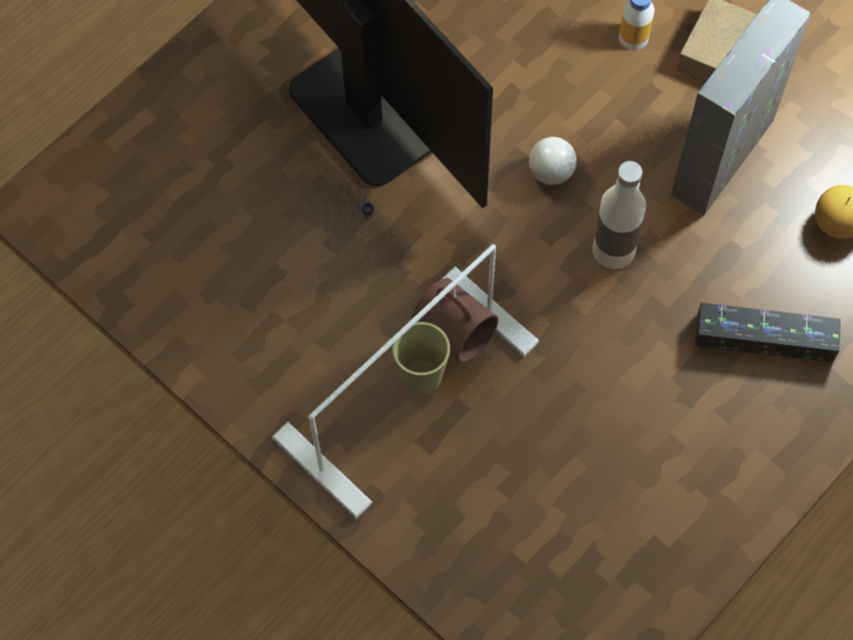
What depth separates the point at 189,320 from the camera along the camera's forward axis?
2417mm

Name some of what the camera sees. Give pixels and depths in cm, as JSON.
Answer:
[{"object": "box", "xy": [767, 332], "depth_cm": 236.0}, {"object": "ball", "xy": [552, 161], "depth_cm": 244.0}]

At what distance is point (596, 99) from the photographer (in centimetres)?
255.0

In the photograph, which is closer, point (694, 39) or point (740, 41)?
point (740, 41)

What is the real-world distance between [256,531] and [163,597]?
0.20 metres

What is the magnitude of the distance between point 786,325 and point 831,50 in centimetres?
47.1

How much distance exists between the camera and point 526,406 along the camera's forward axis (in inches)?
93.05

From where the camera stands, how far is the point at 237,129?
253.5cm

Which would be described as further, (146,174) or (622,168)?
(146,174)

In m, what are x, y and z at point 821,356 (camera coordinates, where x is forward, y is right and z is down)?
(2.371, 0.534, 0.049)

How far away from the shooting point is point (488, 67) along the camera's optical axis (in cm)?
257.3

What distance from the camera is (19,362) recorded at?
3.37m

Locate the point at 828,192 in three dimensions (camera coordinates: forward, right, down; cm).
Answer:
(242.2, 55.4, -17.5)

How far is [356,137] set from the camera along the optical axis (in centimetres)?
251.7

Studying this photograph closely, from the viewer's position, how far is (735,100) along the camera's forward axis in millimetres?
2224

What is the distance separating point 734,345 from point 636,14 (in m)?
0.50

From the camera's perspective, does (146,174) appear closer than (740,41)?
No

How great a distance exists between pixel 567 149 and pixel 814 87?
1.299ft
